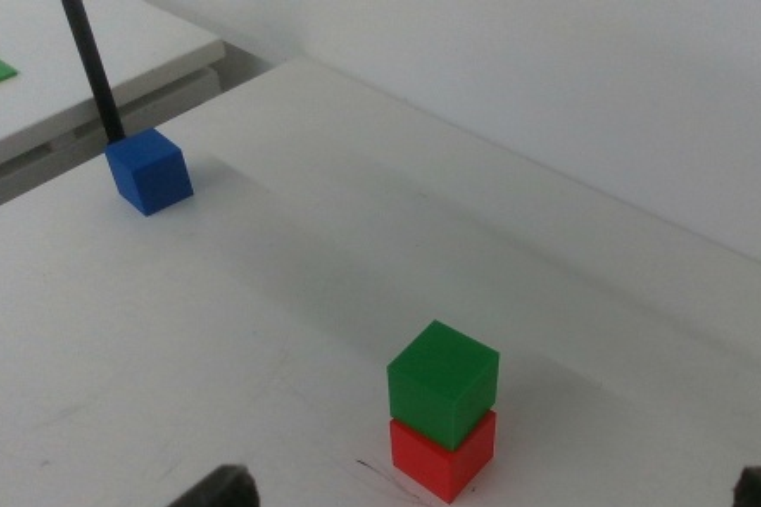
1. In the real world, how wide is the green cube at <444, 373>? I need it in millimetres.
About 65 millimetres
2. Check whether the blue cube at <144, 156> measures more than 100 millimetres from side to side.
No
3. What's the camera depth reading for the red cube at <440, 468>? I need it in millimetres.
About 492 millimetres
